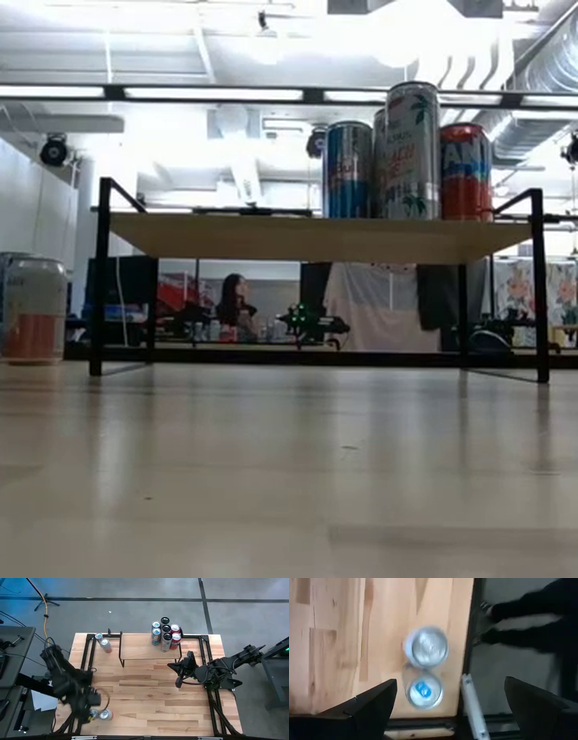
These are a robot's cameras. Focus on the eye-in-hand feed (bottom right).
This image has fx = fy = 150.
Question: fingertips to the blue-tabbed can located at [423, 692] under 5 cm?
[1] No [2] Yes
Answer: 1

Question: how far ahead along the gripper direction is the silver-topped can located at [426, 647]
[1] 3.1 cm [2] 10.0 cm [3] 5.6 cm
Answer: 2

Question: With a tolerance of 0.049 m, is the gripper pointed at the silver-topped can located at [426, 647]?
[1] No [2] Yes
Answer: 2

